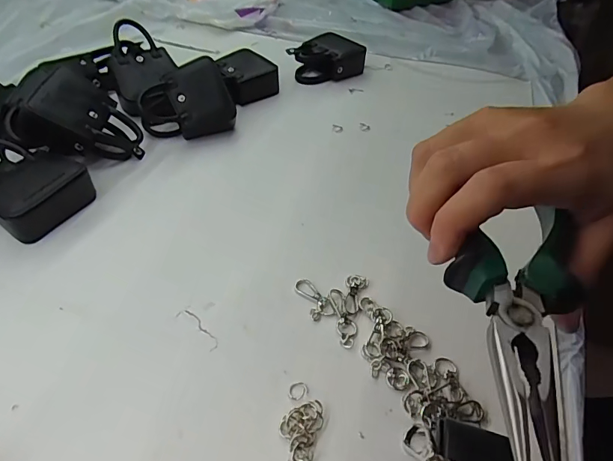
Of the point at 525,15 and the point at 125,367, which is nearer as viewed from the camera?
the point at 125,367

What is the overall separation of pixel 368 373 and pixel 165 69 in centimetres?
41.3

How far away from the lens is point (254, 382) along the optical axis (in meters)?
0.283

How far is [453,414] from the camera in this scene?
0.266 meters

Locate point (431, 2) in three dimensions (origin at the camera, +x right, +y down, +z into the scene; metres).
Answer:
(0.239, -0.434, 0.788)

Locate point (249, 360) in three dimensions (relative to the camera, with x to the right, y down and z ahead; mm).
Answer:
(-39, 89, 295)

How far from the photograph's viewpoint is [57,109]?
0.388 m

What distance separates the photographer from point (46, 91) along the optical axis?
385mm

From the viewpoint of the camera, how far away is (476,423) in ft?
0.875

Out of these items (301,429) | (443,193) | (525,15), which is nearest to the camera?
(443,193)

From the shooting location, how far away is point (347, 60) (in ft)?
1.831

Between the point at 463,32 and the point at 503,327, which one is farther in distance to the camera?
the point at 463,32

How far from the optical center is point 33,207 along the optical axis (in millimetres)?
345

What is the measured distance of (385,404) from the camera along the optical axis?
275mm

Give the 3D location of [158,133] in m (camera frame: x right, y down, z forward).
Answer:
(-0.165, -0.109, 0.471)

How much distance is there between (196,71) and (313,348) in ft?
1.038

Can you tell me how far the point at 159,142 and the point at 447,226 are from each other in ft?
1.239

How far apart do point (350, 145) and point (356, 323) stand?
0.827 ft

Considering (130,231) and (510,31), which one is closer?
(130,231)

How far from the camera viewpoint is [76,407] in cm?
26.7

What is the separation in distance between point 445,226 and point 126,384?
0.223 m

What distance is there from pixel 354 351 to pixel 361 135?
281 millimetres

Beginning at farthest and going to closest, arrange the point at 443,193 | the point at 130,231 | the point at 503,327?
the point at 130,231 → the point at 443,193 → the point at 503,327
